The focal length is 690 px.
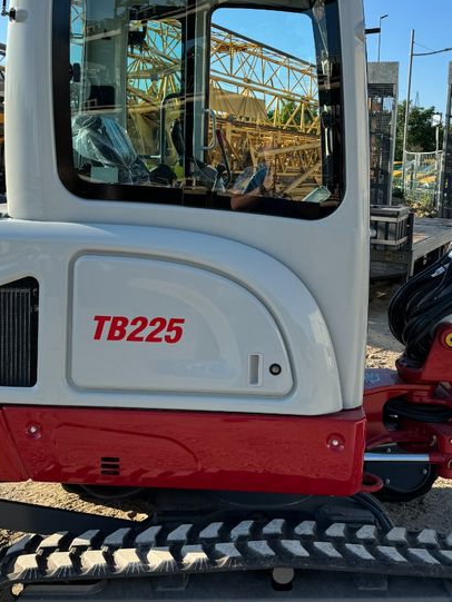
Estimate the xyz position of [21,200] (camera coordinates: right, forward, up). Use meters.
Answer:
(-0.76, 2.53, 0.37)

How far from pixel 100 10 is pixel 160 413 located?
1527 mm

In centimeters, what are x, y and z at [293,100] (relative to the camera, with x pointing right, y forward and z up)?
(25, 250, 75)

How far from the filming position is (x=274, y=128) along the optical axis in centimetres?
253

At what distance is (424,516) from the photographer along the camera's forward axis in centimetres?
403

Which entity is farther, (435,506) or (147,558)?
(435,506)

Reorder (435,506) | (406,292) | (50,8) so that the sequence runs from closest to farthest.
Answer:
(50,8), (406,292), (435,506)

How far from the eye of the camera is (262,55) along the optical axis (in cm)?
251

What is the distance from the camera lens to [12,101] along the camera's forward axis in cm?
249

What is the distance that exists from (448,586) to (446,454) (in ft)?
2.21

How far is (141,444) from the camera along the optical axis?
2613 mm

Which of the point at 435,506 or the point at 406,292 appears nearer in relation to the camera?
the point at 406,292

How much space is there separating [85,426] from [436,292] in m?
1.80

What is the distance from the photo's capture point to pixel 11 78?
2502 millimetres

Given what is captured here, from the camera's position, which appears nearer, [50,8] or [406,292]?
[50,8]

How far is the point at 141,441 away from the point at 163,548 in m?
0.44

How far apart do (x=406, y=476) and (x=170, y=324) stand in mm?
2009

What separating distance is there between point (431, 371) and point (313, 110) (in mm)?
1481

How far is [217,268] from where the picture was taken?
245cm

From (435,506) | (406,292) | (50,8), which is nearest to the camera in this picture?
(50,8)

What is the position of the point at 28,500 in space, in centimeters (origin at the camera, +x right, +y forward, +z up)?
(-112, 405, -111)

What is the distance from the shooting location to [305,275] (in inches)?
99.7

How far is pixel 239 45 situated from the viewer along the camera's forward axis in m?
2.50
